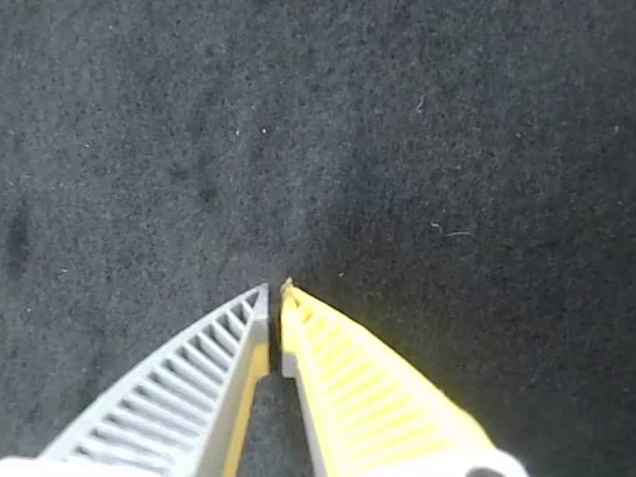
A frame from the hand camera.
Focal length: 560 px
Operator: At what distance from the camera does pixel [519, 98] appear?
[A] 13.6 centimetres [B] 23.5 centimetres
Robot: [A]
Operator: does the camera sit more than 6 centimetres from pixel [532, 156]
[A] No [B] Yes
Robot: [B]
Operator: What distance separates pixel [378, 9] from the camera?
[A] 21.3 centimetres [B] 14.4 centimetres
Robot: [B]
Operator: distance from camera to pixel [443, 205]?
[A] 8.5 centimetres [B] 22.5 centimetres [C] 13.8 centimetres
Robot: [C]
